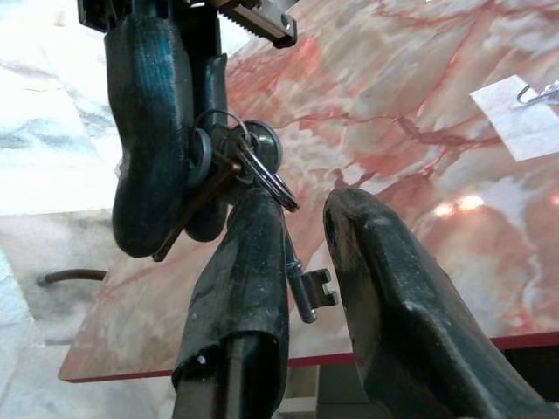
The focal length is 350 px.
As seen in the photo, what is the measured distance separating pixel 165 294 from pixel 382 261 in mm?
430

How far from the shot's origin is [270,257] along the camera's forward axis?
0.066 metres

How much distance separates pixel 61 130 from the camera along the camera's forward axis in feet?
2.978

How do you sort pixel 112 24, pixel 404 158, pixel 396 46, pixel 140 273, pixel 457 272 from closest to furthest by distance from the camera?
pixel 112 24 < pixel 457 272 < pixel 404 158 < pixel 396 46 < pixel 140 273

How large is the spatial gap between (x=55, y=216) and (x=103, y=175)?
168 millimetres

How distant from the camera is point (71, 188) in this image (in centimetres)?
87.4

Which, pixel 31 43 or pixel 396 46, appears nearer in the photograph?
pixel 396 46

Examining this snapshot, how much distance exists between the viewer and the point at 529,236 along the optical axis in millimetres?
203

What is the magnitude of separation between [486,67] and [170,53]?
0.987 feet

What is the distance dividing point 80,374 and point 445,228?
50.4cm

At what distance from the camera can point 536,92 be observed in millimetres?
255

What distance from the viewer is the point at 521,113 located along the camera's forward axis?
254 millimetres

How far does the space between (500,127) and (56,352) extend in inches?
34.82

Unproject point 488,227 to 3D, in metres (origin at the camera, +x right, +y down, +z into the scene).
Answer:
(0.135, 0.016, 0.221)

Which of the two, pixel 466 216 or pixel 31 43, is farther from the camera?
pixel 31 43

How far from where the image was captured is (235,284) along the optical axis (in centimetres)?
6.0

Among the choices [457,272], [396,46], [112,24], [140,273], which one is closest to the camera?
[112,24]

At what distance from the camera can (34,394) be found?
68.6cm

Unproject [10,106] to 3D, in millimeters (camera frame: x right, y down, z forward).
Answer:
(-658, -236, 849)

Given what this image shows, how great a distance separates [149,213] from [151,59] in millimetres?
48

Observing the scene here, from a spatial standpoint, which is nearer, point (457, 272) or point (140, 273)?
point (457, 272)

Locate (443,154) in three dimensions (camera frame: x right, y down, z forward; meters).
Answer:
(0.133, -0.039, 0.279)

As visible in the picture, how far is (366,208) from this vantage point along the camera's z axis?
0.074 m
